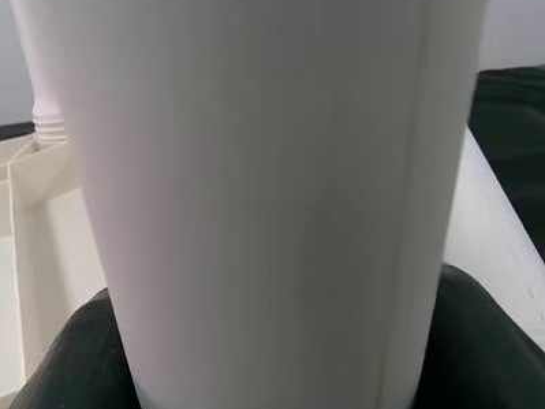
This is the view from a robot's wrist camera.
Quick one: depth of point column 115, row 350? Reply in plain English. Answer: Looks like 6.4cm.
Please determine how far apart point column 447, row 342 and point column 297, row 112 are. Reply in plain English. Answer: Around 3.3cm, point to point.
point column 43, row 375 further than 5cm from cam
Reply YES or NO. Answer: YES.
Depth of point column 447, row 342 from the viewer? Reply in plain English. Answer: 6.5cm.
